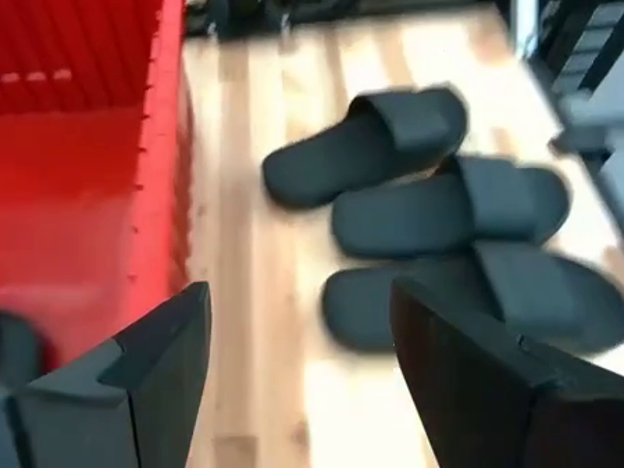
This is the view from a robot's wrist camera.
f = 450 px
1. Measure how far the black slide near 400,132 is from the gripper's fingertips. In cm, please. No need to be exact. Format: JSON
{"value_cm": 40}
